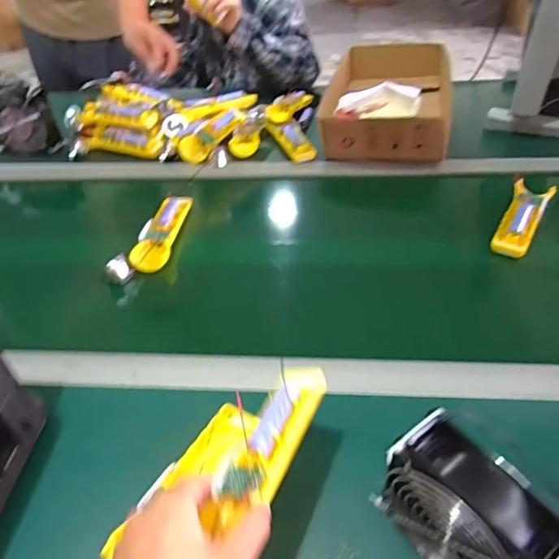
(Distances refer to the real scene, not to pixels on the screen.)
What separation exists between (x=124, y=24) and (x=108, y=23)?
28.3cm

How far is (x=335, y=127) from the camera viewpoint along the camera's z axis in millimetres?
824

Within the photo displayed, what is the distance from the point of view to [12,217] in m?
1.117

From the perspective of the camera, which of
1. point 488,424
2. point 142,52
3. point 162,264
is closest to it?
point 488,424

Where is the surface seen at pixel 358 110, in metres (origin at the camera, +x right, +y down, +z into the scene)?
(0.137, -0.291, 0.837)

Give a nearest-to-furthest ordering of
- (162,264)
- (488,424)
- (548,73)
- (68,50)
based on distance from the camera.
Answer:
(488,424)
(162,264)
(548,73)
(68,50)

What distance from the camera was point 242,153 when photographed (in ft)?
2.896

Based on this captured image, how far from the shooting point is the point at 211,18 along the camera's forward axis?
3.083 feet

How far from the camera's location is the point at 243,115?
0.947 metres

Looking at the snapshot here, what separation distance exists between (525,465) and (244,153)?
2.169 feet

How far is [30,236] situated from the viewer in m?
1.157

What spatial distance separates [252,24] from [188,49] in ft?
1.244

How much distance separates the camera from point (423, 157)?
32.03 inches

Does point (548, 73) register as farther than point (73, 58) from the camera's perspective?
No

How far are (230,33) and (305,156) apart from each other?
0.330m

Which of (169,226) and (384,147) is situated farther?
(384,147)

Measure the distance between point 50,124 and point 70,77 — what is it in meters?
0.557

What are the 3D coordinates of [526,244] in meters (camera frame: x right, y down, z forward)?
(0.328, -0.046, 0.645)

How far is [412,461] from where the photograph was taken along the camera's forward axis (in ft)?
1.117

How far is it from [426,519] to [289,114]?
2.480 ft

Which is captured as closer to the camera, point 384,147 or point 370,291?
point 384,147

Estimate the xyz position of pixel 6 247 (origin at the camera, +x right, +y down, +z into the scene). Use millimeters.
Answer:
(-643, -76, 1145)

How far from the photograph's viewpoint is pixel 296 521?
1.360 ft
